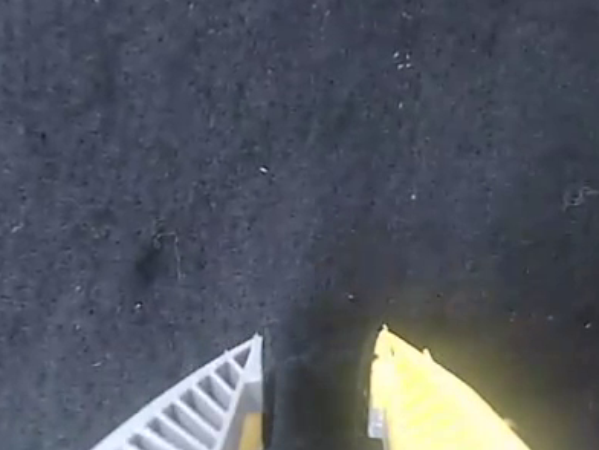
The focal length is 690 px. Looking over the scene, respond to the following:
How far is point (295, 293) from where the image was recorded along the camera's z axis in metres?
0.137

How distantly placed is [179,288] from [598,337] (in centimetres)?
8.3

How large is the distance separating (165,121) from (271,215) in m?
0.028

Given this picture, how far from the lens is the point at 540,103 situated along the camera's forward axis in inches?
5.32

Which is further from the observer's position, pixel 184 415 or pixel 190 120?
pixel 190 120

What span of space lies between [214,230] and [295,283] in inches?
0.76

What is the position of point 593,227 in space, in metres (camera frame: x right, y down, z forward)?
(0.057, 0.000, 0.133)

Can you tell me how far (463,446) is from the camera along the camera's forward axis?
95 millimetres

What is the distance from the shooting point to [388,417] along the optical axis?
0.105 metres

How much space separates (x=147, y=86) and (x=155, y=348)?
0.052 meters

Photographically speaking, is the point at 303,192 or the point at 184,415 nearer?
the point at 184,415

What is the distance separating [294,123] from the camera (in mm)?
139

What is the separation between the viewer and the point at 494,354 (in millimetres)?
133

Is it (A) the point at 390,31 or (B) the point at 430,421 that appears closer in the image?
(B) the point at 430,421

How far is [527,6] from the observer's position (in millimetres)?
136

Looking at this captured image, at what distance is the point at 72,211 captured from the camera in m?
0.143

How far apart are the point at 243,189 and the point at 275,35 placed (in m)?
0.031

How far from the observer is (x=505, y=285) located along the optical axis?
0.439ft

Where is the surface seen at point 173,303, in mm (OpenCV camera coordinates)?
(-25, 16, 140)

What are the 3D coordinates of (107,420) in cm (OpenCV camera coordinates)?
(-3.8, 3.9, 14.0)

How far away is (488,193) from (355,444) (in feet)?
0.183
